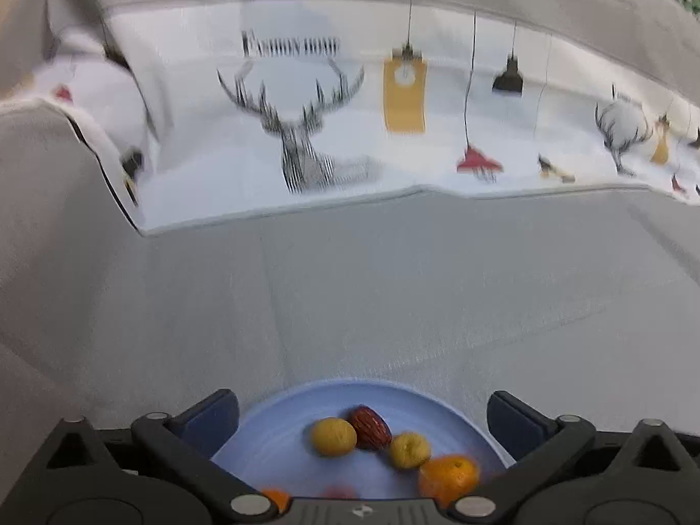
Can you see the light blue plate? Yes.
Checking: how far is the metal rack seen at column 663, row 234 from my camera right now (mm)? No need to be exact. There isn't a metal rack in this view.
